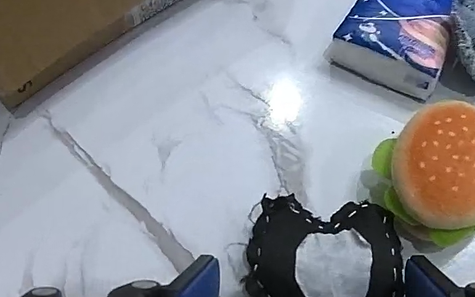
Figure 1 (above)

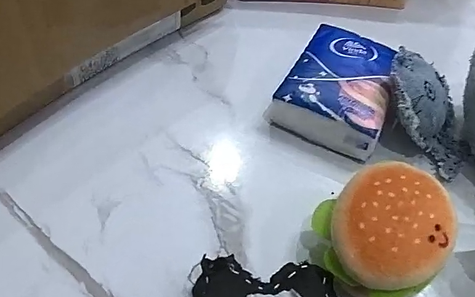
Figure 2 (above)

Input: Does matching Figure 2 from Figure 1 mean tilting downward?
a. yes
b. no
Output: b
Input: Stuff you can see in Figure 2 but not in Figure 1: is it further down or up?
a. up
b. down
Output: a
